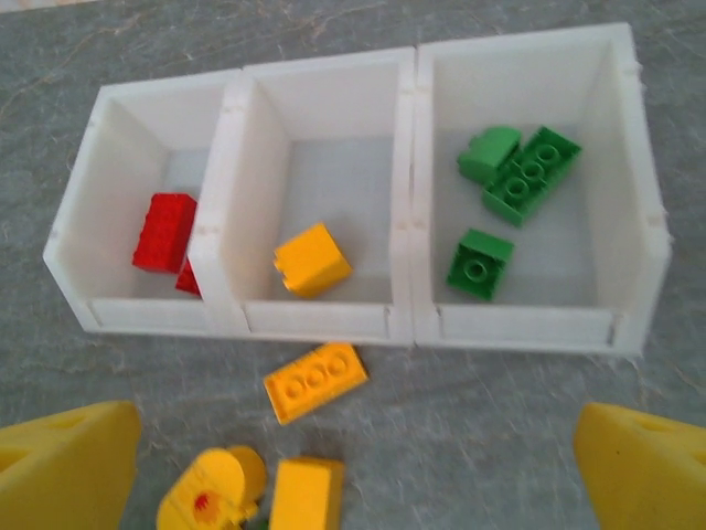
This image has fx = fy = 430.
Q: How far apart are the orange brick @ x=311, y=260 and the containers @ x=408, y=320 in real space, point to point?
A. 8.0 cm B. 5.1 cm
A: A
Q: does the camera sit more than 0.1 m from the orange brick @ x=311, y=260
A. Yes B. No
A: A
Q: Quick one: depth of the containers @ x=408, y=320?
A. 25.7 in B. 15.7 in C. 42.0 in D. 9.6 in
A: D
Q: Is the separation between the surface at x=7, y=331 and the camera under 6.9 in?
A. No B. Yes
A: A
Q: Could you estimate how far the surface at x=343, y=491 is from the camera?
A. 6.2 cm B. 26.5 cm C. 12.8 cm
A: B
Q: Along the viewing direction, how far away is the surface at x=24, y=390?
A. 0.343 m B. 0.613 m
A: A
